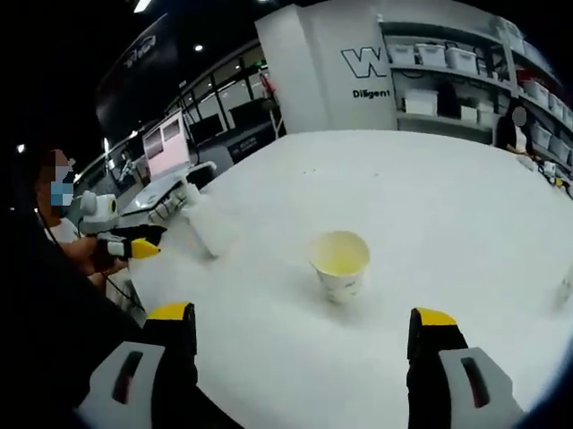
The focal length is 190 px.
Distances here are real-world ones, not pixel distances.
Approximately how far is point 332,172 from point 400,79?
2275mm

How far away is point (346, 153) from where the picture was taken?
68.0cm

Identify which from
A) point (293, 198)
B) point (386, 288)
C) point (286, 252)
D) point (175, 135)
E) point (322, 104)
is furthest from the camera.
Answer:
point (322, 104)

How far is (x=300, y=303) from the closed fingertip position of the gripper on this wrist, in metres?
0.146

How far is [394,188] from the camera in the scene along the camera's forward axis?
42.7cm

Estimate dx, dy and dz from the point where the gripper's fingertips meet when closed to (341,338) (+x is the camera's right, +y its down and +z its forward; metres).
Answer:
(0.051, 0.091, 0.073)

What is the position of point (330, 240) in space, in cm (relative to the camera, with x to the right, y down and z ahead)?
(5.1, 2.5, 24.2)

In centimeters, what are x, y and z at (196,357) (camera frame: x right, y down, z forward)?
(-14.6, 20.8, 20.8)

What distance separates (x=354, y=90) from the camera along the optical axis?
2.057 m

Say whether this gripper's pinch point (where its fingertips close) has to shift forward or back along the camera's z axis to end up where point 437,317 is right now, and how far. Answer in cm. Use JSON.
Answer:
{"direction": "back", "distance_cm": 6.1}

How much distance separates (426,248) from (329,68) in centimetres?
283.1

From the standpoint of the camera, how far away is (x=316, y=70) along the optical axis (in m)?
2.107

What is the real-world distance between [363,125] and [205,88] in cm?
346.4

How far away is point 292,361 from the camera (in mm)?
190

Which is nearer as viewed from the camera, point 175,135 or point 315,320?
point 315,320

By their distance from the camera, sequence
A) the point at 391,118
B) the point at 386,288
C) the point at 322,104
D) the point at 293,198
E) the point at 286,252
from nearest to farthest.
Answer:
1. the point at 386,288
2. the point at 286,252
3. the point at 293,198
4. the point at 391,118
5. the point at 322,104

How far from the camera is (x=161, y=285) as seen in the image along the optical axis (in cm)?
35.1

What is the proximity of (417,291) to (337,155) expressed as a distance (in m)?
0.589

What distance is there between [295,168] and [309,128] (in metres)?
2.590

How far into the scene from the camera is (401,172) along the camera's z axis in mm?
476

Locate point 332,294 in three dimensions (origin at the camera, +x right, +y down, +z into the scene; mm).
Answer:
(54, 96, 233)

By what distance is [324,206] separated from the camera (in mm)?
435

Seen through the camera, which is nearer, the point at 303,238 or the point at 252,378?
the point at 252,378

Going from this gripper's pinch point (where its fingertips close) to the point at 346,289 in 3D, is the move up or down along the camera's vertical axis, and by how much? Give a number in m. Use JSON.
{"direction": "down", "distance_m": 0.027}

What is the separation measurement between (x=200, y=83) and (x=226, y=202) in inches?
171.73

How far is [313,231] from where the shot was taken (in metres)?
0.379
